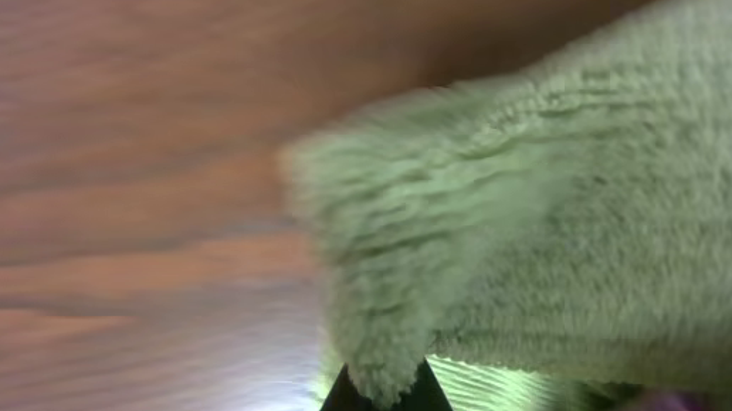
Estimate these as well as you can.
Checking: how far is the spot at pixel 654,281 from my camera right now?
0.135 meters
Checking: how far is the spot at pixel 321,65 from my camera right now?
0.151 meters
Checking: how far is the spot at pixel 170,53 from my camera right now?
0.160 meters
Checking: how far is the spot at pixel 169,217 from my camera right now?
0.158 meters
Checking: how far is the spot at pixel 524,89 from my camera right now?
0.140 meters
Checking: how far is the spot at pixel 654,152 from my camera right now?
0.136 meters
